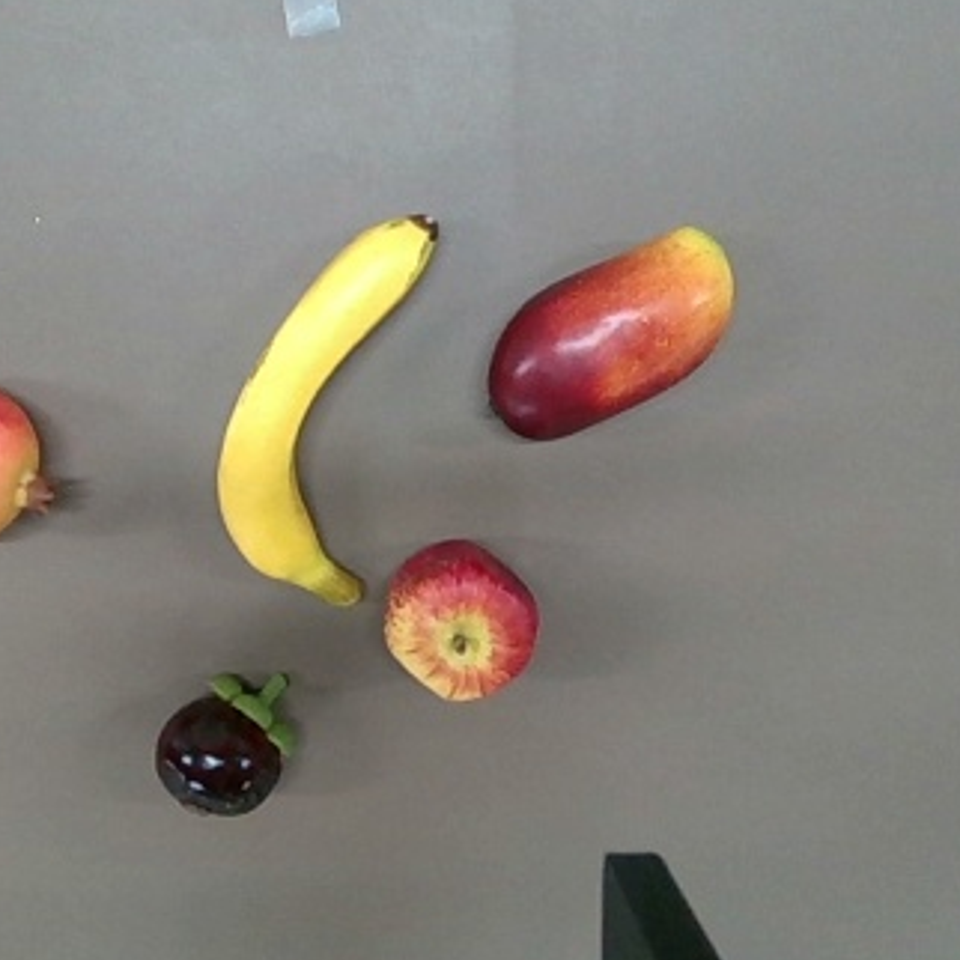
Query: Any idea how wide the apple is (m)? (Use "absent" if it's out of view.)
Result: 0.07 metres
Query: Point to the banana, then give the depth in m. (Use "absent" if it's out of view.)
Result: (287,421), 0.53 metres
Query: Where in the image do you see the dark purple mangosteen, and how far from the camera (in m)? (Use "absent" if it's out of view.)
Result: (222,749), 0.55 metres
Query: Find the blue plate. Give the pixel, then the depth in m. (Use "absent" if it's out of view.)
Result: absent
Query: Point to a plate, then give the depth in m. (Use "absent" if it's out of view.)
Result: absent
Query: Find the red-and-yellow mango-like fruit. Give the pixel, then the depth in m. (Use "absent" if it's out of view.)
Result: (615,332), 0.49 metres
